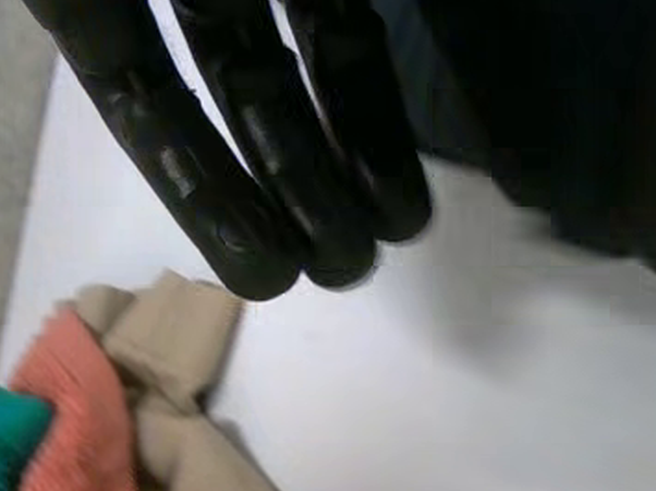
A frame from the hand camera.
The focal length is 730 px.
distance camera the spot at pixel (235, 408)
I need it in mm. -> 277 millimeters
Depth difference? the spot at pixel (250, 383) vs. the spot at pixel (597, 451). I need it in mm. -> 121 millimeters
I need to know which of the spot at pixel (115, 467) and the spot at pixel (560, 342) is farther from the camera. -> the spot at pixel (115, 467)
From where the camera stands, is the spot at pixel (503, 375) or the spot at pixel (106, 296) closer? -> the spot at pixel (503, 375)
